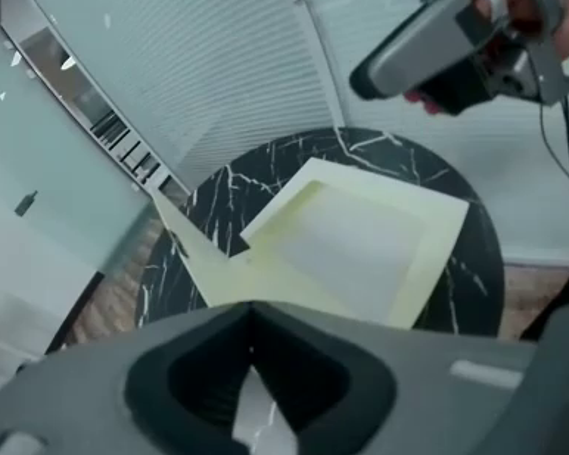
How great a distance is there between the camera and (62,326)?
4.621 ft

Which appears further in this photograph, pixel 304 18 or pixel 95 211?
pixel 95 211

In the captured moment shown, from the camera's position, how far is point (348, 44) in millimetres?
437

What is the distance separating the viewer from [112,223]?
165.8 centimetres

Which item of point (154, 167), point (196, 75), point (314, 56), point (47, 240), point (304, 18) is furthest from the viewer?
point (154, 167)

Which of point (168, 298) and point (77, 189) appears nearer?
point (168, 298)

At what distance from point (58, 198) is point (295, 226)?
194.5 centimetres

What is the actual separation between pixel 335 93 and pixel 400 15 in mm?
254

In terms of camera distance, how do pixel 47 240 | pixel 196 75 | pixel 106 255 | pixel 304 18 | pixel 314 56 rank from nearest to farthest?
pixel 304 18 → pixel 314 56 → pixel 196 75 → pixel 47 240 → pixel 106 255

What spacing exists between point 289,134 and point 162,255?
581mm

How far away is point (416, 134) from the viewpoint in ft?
1.940

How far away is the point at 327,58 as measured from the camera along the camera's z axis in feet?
1.555

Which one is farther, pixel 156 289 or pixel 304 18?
pixel 156 289

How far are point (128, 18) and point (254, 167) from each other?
2.286ft

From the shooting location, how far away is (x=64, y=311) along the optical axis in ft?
4.637

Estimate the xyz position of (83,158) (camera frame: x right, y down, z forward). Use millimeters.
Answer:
(-1663, -539, 1327)

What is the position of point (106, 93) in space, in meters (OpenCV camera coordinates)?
(-0.895, -0.679, 0.781)

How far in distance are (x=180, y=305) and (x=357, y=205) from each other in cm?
43.8

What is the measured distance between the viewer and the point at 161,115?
2.754 feet

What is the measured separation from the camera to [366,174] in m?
0.420

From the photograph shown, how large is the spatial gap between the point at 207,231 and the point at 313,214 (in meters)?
0.292

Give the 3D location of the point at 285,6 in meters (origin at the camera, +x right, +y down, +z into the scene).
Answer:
(0.028, -0.511, 0.376)

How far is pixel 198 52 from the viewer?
530 mm
